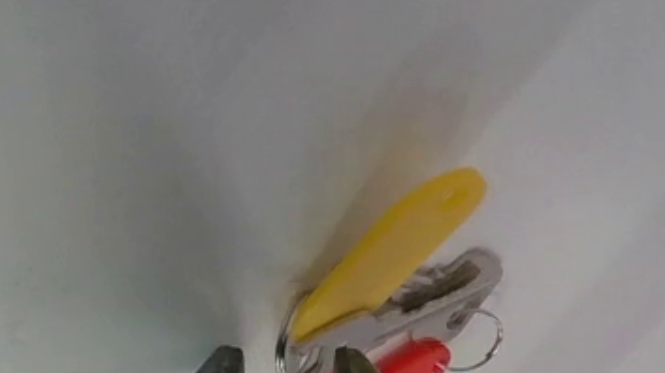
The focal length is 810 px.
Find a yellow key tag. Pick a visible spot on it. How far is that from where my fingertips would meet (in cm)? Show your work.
Where the fingertips would meet: pixel (285, 359), depth: about 14.9 cm
Yellow key tag: pixel (436, 208), depth: about 15.3 cm
Ahead = object depth - fingertip depth = 15.3 - 14.9 = 0.4 cm
Right of the fingertips: about 2.8 cm
Down from the fingertips: about -2.8 cm
Distance = sqrt(ahead^2 + right^2 + down^2) = sqrt(0.4^2 + 2.8^2 + (-2.8)^2) = 4.0 cm
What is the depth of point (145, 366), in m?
0.14
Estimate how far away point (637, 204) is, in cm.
21.1
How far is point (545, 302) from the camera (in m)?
0.22
